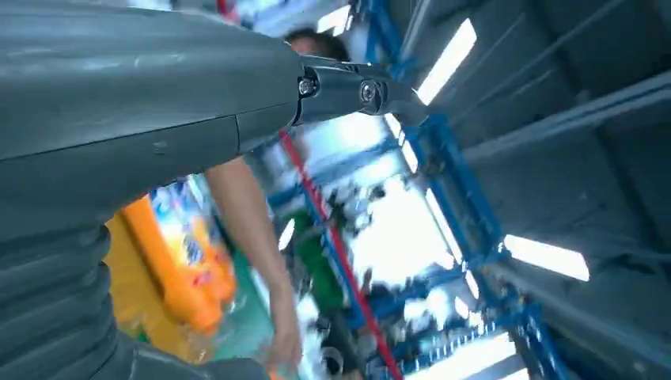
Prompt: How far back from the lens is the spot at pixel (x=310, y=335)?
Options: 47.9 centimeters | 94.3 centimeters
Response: 94.3 centimeters

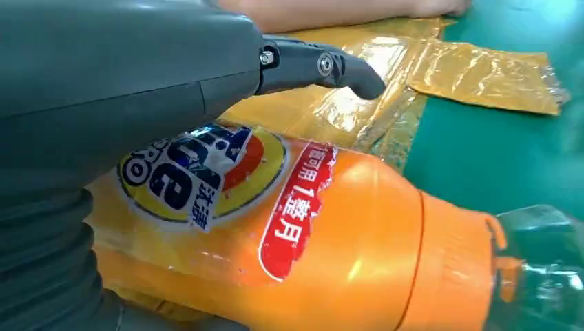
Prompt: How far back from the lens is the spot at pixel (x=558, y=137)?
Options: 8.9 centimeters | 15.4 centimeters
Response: 15.4 centimeters

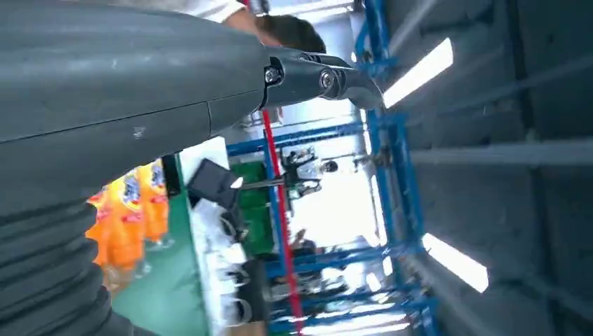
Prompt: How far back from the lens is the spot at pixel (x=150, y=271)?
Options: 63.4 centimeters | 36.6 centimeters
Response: 63.4 centimeters

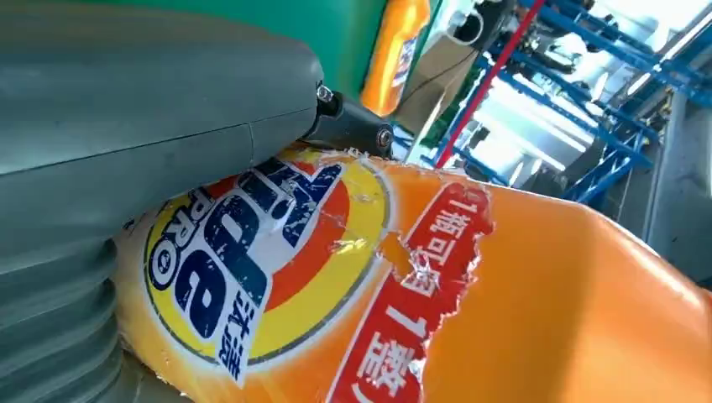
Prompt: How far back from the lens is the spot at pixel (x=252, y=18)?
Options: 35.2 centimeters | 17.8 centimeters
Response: 35.2 centimeters

